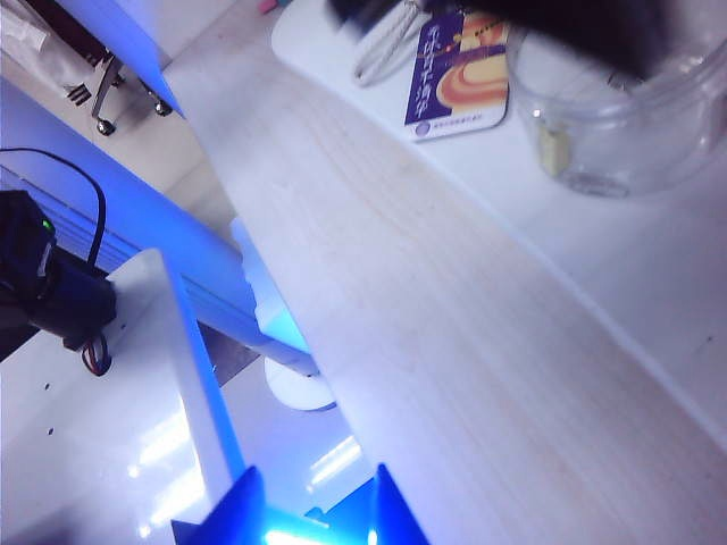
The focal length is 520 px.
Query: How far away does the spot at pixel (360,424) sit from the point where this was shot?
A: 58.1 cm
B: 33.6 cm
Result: B
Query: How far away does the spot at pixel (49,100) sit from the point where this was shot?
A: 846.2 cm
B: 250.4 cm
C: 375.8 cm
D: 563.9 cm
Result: B
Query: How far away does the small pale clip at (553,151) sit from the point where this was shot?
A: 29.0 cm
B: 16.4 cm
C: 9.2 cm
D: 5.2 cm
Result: A
